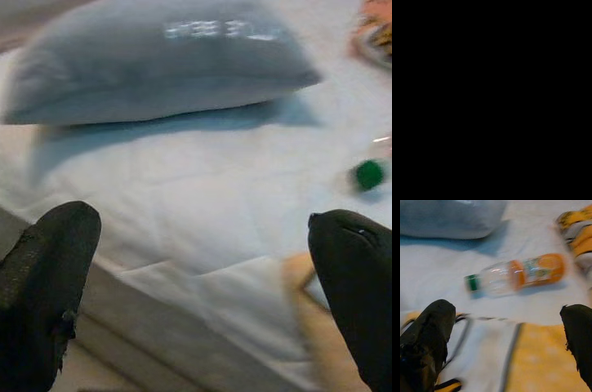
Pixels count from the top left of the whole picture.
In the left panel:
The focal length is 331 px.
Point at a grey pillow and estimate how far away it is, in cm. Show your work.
Pixel: (151, 61)
Edges: (16, 66), (304, 50)
Size in pixels = √((304 − 16)² + (66 − 50)²) = 288 px
Real size ≈ 34.5 cm
Depth = focal length × real size ÷ size in pixels = 331 × 34.5 ÷ 288 = 39.7 cm
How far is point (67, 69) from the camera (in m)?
0.38
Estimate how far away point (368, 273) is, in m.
0.07
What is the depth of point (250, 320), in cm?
32.1
